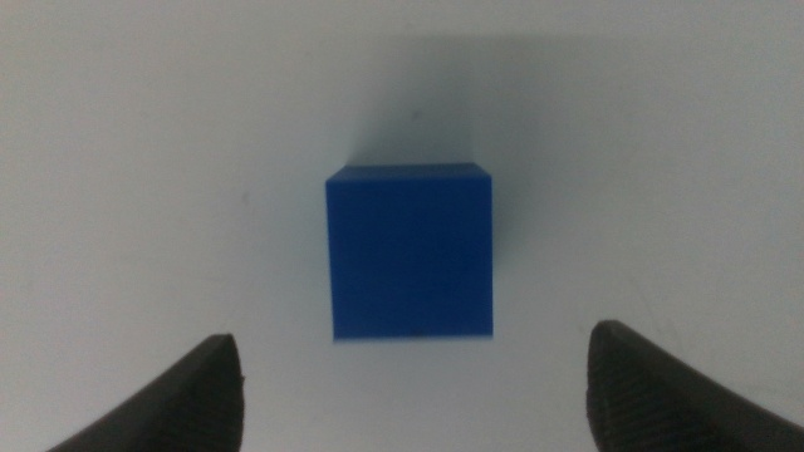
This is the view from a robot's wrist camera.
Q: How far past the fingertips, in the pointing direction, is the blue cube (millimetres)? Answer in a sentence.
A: It's 55 mm.
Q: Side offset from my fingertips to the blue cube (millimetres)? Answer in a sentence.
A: My estimate is 2 mm left.
